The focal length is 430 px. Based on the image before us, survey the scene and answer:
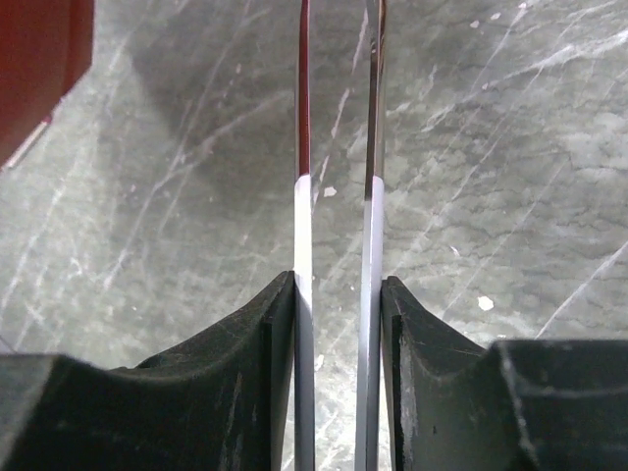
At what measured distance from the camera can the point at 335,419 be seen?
24.5 centimetres

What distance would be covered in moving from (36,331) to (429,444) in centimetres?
50.4

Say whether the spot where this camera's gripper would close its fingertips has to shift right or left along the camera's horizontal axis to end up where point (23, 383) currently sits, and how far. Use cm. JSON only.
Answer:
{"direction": "left", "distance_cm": 3.3}

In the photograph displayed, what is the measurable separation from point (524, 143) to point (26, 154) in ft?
1.73

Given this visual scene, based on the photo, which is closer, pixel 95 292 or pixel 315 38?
pixel 315 38

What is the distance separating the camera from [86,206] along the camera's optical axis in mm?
426

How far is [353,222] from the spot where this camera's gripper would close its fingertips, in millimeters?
105

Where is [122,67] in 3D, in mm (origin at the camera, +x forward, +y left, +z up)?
(411, 177, 156)

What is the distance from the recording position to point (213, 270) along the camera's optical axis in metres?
0.32

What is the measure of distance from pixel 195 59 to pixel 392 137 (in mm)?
197

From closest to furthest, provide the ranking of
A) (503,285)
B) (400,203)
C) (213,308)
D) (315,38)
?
(503,285), (400,203), (315,38), (213,308)

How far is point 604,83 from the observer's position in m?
0.18

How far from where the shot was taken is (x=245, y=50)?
0.32m

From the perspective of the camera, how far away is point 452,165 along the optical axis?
21.7 cm

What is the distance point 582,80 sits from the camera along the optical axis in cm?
18.3

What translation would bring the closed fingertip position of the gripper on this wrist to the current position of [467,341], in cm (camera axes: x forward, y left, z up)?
(-6.4, -2.2, -0.4)

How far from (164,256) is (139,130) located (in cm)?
11.8

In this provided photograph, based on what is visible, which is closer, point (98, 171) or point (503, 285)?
point (503, 285)

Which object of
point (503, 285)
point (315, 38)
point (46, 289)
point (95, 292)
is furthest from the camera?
point (46, 289)

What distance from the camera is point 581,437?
0.03 m

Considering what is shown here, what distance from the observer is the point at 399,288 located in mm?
124

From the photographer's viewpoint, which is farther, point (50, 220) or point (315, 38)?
point (50, 220)

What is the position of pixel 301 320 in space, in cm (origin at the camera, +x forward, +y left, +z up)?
(13.5, 0.4, -2.7)

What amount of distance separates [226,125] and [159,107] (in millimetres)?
87

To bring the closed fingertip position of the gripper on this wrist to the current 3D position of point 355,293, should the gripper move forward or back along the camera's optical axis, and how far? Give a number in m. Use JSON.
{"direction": "forward", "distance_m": 0.095}

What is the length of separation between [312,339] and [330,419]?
0.13m

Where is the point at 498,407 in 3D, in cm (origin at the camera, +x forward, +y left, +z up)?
(3.6, -1.6, -1.5)
